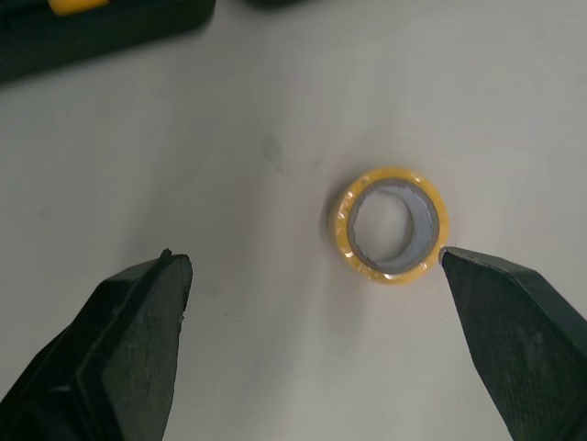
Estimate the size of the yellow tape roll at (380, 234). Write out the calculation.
Physical size ≈ 4.5 cm
Edges: (350, 265), (431, 184)
Size in the image = √((431 − 350)² + (265 − 184)²) = 115 px
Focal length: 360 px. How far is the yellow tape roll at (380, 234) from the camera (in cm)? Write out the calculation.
Distance = focal length × physical size ÷ size in the image = 360 × 4.5 ÷ 115 = 14.1 cm
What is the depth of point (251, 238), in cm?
14.4
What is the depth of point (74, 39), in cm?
12.7
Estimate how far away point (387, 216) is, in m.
0.149
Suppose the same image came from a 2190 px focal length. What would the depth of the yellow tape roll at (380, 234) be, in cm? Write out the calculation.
Distance = focal length × physical size ÷ size in the image = 2190 × 4.5 ÷ 115 = 85.7 cm
